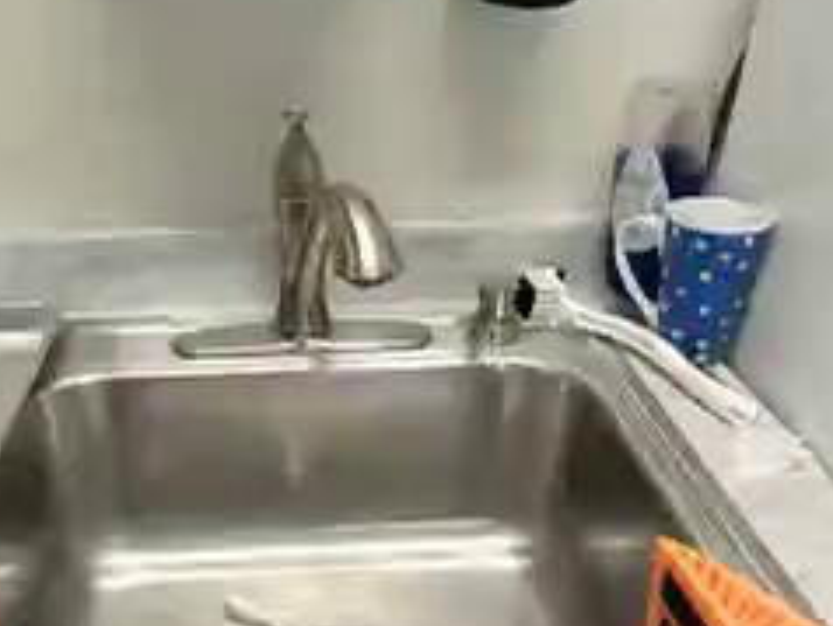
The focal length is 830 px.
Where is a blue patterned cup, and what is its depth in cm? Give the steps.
Position in the image: (719, 236)
Opposite edges: (687, 354), (725, 201)
Span in pixels = sqrt((725 - 687)^2 + (354 - 201)^2) = 158 px
Physical span: about 14.4 cm
Depth = focal length * physical span / span in pixels = 830 * 14.4 / 158 = 75.6 cm
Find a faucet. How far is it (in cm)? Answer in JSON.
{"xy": [330, 218], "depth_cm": 62.7}
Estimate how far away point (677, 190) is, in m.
0.850
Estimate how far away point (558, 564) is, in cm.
81.6
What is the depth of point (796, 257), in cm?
72.2
